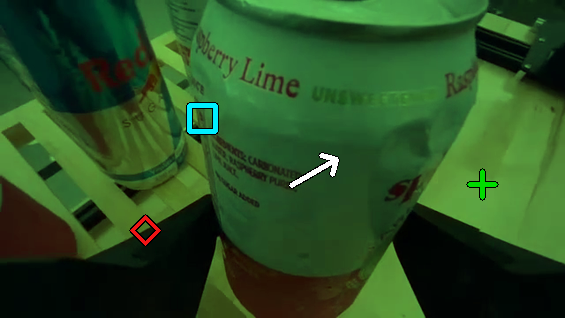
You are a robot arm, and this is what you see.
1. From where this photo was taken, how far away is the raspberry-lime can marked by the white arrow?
51 millimetres.
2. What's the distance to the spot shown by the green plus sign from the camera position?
375 millimetres.
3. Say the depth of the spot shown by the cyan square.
62 millimetres.
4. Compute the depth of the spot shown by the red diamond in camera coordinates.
73 millimetres.
